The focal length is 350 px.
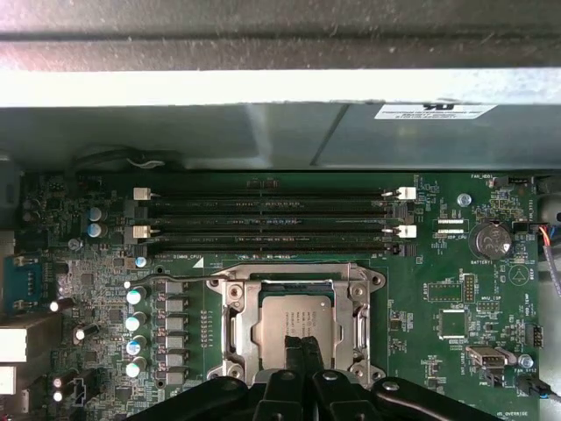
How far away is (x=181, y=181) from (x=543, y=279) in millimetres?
232

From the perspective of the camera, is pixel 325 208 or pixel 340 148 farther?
pixel 325 208

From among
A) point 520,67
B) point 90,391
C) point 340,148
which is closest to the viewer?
point 520,67

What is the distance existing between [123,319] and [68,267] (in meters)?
0.04

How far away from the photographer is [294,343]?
150 mm

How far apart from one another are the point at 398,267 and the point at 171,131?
144mm

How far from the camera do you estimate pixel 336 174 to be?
0.20 meters

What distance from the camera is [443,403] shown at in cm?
9.4

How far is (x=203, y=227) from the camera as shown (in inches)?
7.87

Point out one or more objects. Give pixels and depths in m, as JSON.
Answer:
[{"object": "coin battery", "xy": [491, 241], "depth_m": 0.196}, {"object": "case wall", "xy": [264, 88], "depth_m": 0.054}, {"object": "silver cpu cover", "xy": [241, 329], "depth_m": 0.193}]

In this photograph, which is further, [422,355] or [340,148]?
[422,355]

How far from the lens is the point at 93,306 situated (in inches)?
7.91

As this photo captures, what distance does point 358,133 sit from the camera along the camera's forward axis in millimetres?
123

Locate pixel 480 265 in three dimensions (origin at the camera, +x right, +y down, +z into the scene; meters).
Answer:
(0.118, 0.030, 0.202)

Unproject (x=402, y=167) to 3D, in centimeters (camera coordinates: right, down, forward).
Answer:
(6.7, -2.6, 18.9)

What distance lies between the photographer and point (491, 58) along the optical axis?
0.05m

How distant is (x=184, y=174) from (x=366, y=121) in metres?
0.13

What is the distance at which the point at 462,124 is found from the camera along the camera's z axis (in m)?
0.11
